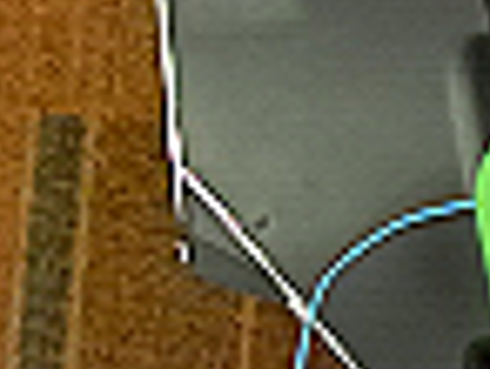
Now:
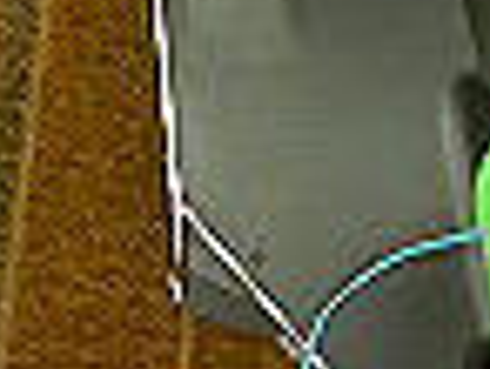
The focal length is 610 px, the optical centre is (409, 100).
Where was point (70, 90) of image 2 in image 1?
[111, 287]
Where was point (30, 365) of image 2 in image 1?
out of view
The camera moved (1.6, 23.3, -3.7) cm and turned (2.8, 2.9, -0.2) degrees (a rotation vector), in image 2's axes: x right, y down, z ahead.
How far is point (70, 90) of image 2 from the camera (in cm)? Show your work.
Match in image 1: (111, 287)
Lens distortion: small
With the camera's turn undone = (111, 287) rotated by (-2.8, -2.9, 0.2) degrees = (66, 325)
Parallax in y = 325 - 90 = 235 px
Pixels from centre = 325 - 100 = 225 px
Depth = (focal length · move down - pixels from centre · move ahead) / parallax = (610 · 23.3 - 225 · (-3.7)) / 235 = (14213 - (-832.5)) / 235 = 15045.5 / 235 = 64.0 cm
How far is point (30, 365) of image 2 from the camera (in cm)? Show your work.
Match in image 1: out of view, so can't triangulate
Depth by eye ≈ 60.4 cm
